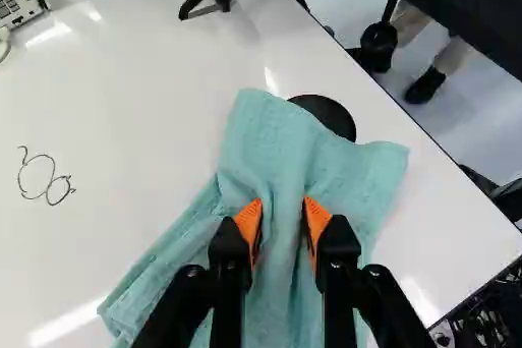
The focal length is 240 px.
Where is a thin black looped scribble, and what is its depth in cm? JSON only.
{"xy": [47, 179], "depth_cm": 23.0}
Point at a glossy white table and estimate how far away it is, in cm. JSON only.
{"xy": [140, 126], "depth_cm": 25.4}
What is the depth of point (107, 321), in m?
0.173
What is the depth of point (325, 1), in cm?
155.6
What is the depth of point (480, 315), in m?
0.683
